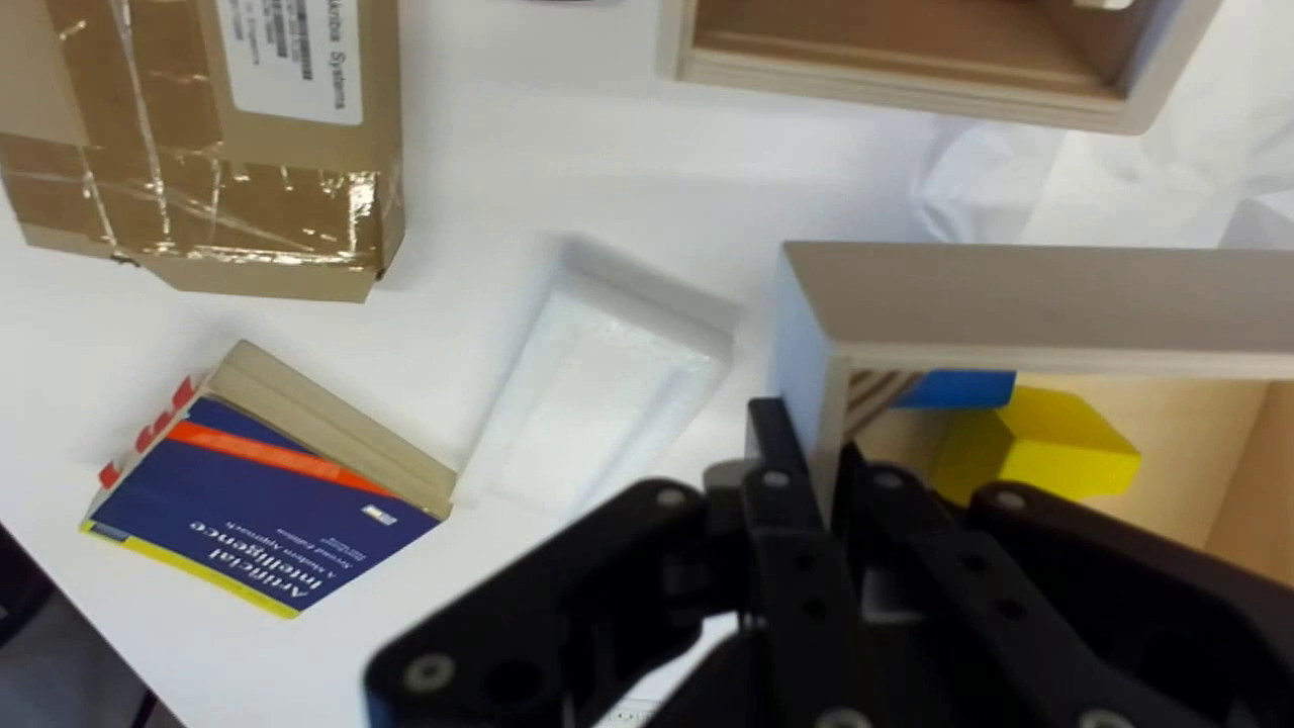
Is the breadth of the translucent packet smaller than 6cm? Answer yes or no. No
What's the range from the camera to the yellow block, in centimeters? 16.8
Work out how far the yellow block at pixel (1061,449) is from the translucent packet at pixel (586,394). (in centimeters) 33.9
